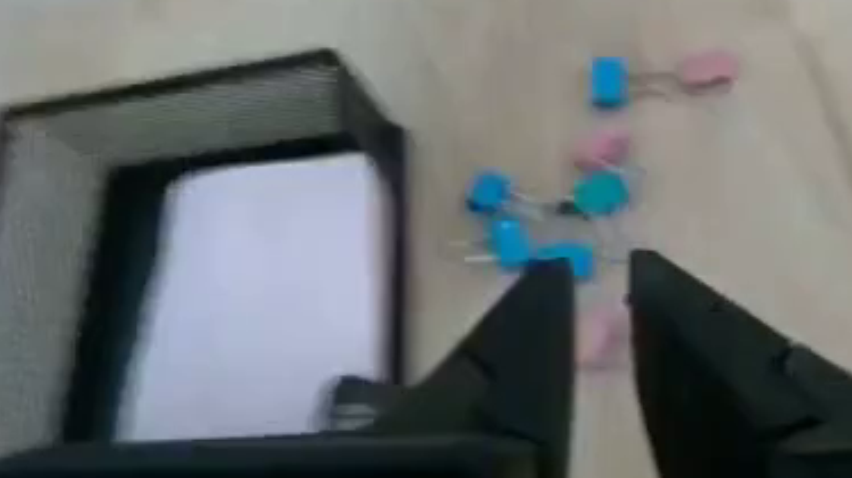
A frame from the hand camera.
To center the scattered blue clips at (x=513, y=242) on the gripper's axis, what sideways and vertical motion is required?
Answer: 0.5 in left; 1.7 in down
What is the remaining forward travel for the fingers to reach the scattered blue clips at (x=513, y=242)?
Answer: 3.7 in
